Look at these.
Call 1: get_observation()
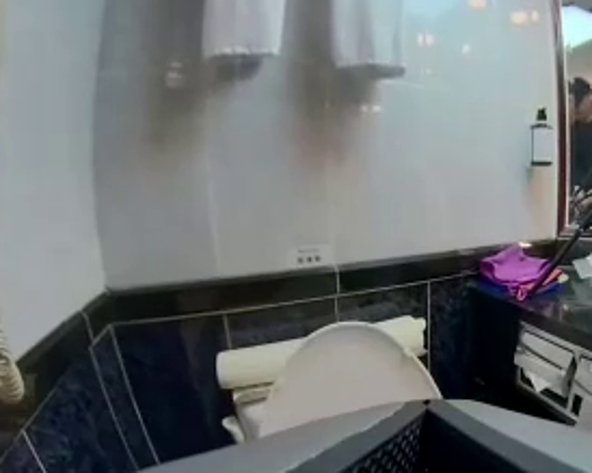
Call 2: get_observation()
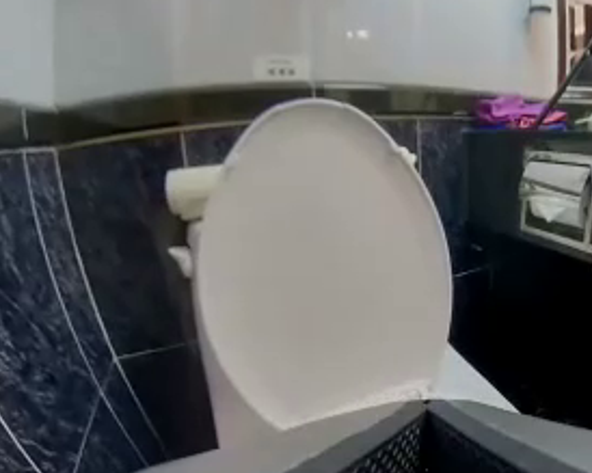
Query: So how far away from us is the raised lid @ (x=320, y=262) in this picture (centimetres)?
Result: About 44.7 centimetres from the camera.
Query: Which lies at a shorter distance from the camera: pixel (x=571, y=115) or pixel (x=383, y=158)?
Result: Pixel (x=383, y=158), I think.
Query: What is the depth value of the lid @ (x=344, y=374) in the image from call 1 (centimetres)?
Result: Roughly 52.6 centimetres.
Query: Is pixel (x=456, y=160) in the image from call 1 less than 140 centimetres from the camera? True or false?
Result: True
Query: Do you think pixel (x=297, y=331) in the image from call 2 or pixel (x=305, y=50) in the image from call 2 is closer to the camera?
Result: Pixel (x=297, y=331) in the image from call 2 is closer.
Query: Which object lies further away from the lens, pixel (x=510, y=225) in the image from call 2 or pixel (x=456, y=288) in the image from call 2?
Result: Pixel (x=456, y=288) in the image from call 2, by depth.
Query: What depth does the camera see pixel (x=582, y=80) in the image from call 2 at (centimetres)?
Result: The camera is 64.0 centimetres from pixel (x=582, y=80) in the image from call 2.
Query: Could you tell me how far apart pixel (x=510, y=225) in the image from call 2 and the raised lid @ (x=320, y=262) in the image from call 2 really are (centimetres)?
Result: Somewhere around 42.5 centimetres.
